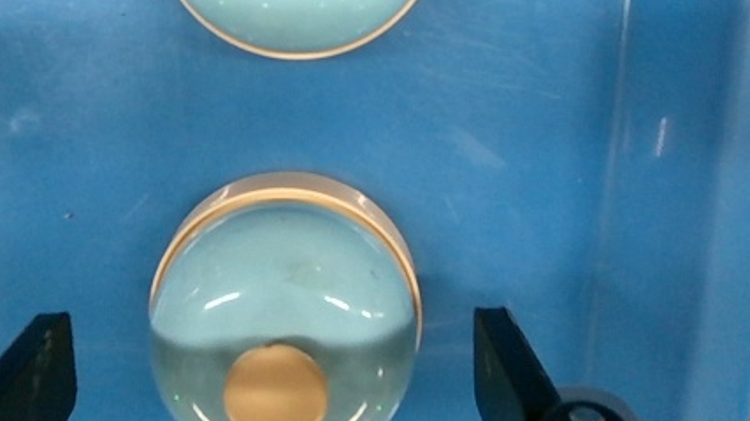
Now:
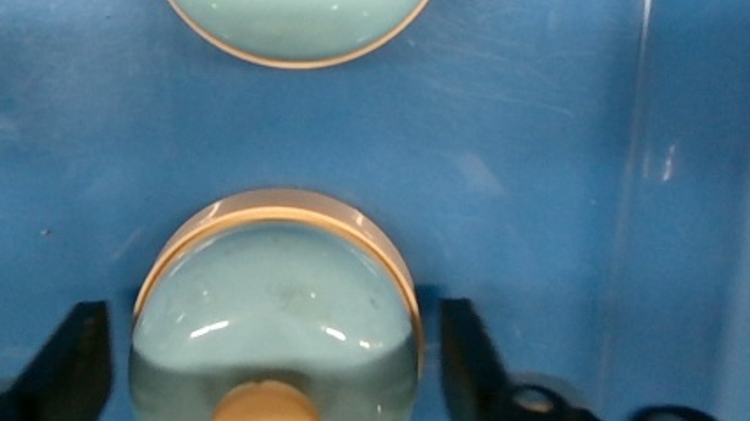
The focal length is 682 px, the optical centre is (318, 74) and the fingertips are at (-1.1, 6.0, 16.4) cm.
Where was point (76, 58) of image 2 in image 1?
[94, 53]
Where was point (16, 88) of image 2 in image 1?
[39, 82]
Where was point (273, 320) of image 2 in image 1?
[281, 291]
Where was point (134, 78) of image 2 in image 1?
[148, 70]
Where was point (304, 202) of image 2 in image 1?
[309, 184]
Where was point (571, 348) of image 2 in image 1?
[561, 319]
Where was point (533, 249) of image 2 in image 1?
[524, 227]
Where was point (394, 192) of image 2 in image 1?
[394, 174]
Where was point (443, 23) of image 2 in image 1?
[436, 14]
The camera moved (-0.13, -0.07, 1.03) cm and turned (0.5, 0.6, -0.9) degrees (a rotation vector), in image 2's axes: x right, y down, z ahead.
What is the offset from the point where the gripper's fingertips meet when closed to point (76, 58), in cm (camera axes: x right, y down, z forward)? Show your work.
Same point in image 1: (94, 53)
Lens distortion: small
Without the rotation = (94, 53) rotated by (-0.5, -0.6, 0.9) degrees = (86, 55)
Disparity in x = 86 - 76 = 10 px
Pixels from centre = 86 - 318 = -232 px
Depth = (focal length * move right - pixels from centre * move ahead) / disparity = (682 * (-0.13) - (-232) * 1.03) / 10 = (-88.66 - (-238.96)) / 10 = 150.3 / 10 = 15.0 cm
Right of the camera = (x - centre x) * depth / focal length = (76 - 318) * 15.0 / 682 = -5.3 cm
Down from the camera = (y - centre y) * depth / focal length = (58 - 74) * 15.0 / 682 = -0.4 cm
From the fingertips = (right, down, depth) - fingertips = (-5.3, -0.4, 15.0) - (-1.1, 6.0, 16.4) = (-4.2, -6.4, -1.4) cm
Between the fingers? no
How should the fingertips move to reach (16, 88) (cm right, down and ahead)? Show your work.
Same point in image 1: (39, 82)
Lens distortion: small
Without the rotation = (39, 82) rotated by (-0.5, -0.6, 0.9) degrees = (30, 84)
Disparity in x = 30 - 16 = 14 px
Pixels from centre = 30 - 318 = -288 px
Depth = (focal length * move right - pixels from centre * move ahead) / disparity = (682 * (-0.13) - (-288) * 1.03) / 14 = (-88.66 - (-296.64)) / 14 = 207.98 / 14 = 14.9 cm
Right of the camera = (x - centre x) * depth / focal length = (16 - 318) * 14.9 / 682 = -6.6 cm
Down from the camera = (y - centre y) * depth / focal length = (88 - 74) * 14.9 / 682 = 0.3 cm
From the fingertips = (right, down, depth) - fingertips = (-6.6, 0.3, 14.9) - (-1.1, 6.0, 16.4) = (-5.5, -5.7, -1.5) cm
Between the fingers? no
